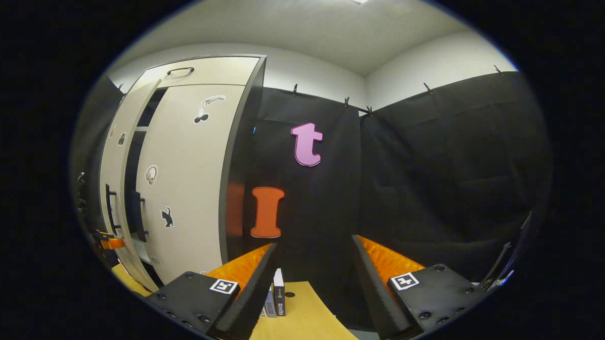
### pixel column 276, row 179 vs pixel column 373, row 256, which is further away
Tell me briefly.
That's pixel column 276, row 179.

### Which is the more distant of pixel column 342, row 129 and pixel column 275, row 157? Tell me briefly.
I'd go with pixel column 342, row 129.

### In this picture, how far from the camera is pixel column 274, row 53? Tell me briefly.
Estimated at 1360 mm.

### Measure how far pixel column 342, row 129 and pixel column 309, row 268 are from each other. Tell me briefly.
It's about 958 mm.

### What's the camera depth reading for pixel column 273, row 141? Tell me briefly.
790 mm from the camera.

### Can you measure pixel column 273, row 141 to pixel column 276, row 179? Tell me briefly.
Roughly 217 mm.

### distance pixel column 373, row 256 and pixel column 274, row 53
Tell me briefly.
approx 2070 mm

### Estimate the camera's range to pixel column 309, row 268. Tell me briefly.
It's about 749 mm away.

